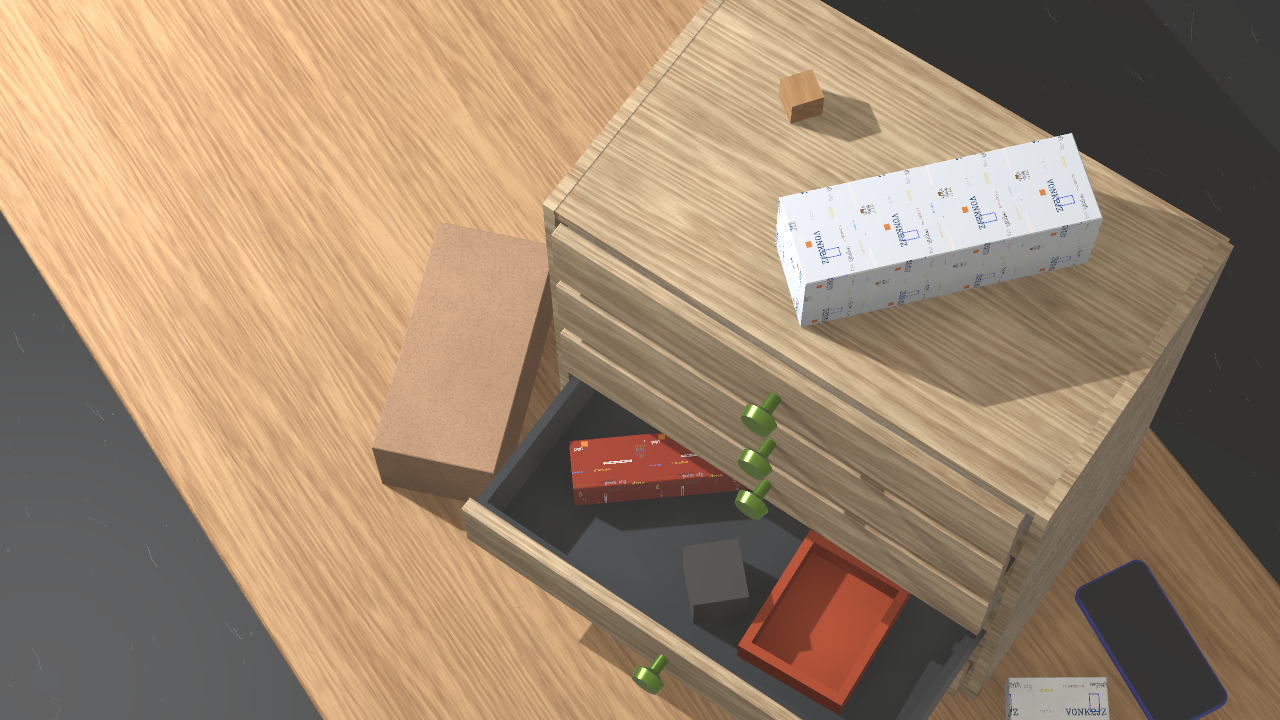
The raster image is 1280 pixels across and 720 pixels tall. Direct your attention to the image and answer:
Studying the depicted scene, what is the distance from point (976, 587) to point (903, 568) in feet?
0.263

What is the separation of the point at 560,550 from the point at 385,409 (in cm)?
20.4

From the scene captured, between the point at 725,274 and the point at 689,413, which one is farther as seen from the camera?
the point at 689,413

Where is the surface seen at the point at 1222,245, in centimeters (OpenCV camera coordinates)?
(42.1, -8.3, 177.4)

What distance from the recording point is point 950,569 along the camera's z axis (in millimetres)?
1843

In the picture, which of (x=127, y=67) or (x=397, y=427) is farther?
(x=127, y=67)

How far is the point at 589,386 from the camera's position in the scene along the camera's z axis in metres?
2.079

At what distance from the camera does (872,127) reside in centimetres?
181.7

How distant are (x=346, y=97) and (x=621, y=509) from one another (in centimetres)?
53.8

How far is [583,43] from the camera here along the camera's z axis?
7.748ft

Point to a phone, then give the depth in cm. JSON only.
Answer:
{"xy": [1150, 644], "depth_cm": 210.2}

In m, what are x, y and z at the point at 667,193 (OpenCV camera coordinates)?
(0.020, -0.122, 1.796)

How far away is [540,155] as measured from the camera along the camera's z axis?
2.312 m

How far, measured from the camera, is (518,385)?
2124 mm

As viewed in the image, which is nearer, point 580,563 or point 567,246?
point 567,246

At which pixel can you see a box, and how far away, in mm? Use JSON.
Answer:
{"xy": [936, 229], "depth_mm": 1703}

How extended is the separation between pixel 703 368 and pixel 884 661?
33.6cm

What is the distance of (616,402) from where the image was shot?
200.5 cm

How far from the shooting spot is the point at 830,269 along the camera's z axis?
1.691 meters
